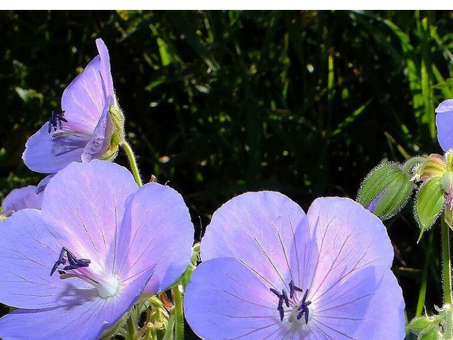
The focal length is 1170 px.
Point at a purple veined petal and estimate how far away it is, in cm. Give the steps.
Pixel: (66, 321)
Opposite edges: (2, 339), (142, 292)
Size in pixels = sqrt((142 - 2)**2 + (339 - 292)**2) = 148 px
Actual size ~ 2.5 cm
Distance = focal length * actual size / size in pixels = 1170 * 2.5 / 148 = 19.8 cm
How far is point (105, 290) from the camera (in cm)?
20.6
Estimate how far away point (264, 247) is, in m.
0.202
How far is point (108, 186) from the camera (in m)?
0.200
